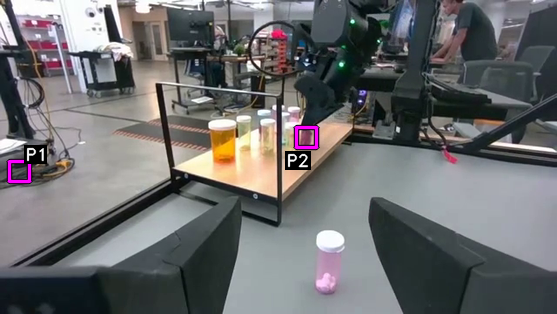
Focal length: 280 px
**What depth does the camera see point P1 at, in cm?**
205

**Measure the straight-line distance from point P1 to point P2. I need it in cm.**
249

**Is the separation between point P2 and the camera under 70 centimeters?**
Yes

